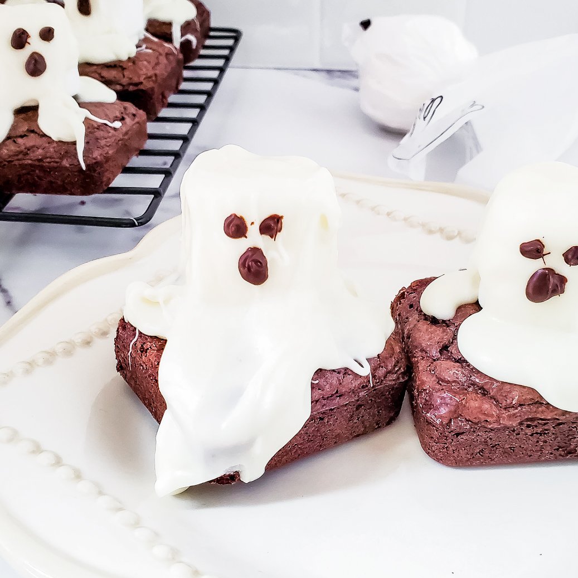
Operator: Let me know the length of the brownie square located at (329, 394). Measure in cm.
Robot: 6.0 centimeters
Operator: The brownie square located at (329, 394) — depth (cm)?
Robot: 26.2 centimeters
